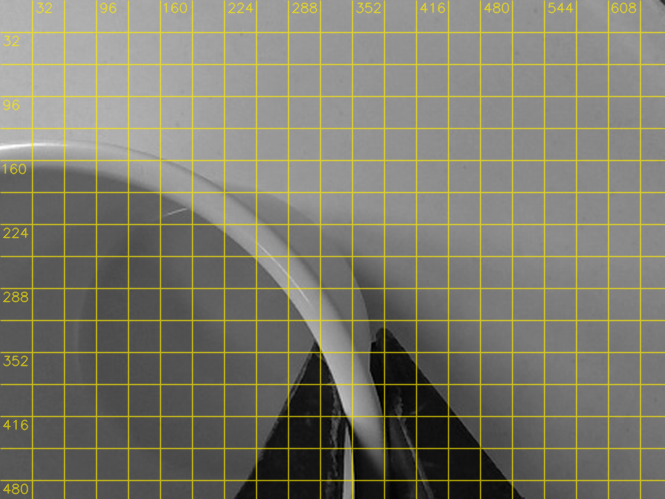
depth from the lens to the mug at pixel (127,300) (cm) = 17
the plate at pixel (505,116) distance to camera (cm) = 18
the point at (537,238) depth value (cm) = 18
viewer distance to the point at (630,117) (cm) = 18
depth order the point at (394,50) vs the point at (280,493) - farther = point at (394,50)
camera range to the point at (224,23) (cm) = 18
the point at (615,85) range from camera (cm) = 18
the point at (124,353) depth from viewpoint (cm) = 17
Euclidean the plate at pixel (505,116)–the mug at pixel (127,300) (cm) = 12
